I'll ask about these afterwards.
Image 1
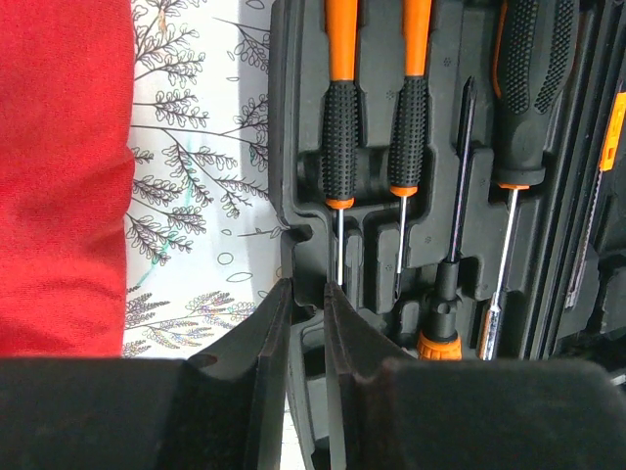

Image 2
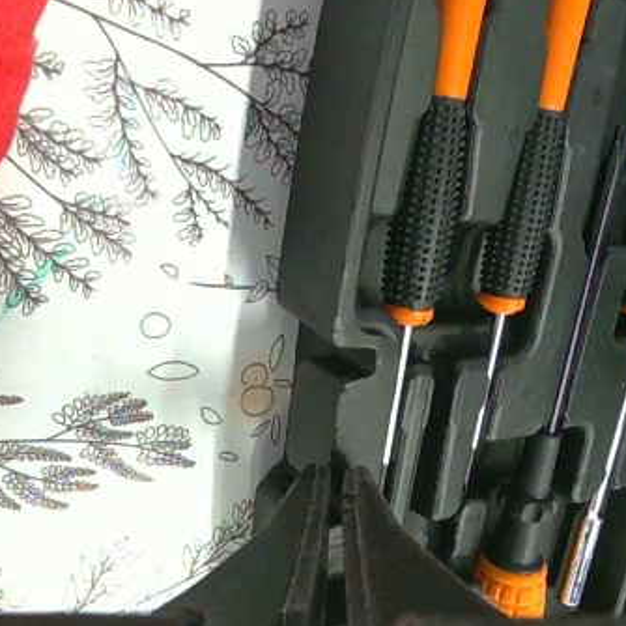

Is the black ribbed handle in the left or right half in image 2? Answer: right
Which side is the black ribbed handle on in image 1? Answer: right
